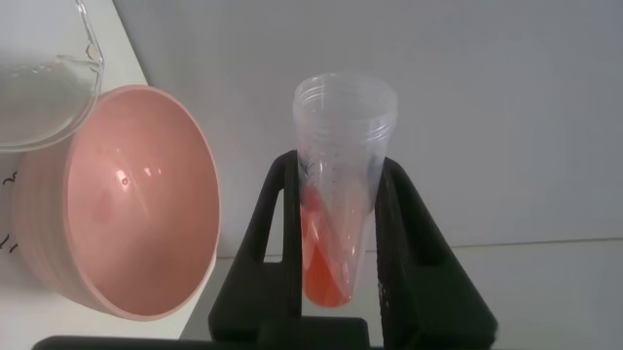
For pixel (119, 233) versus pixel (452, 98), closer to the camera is pixel (119, 233).
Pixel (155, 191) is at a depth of 26.5 cm.
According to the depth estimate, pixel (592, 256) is 38.5 cm from the camera.
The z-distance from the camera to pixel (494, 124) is 30.8 cm.
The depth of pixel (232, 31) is 28.0 cm.
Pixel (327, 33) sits 27.5 cm from the camera.
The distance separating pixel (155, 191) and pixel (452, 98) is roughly 28.0 cm.
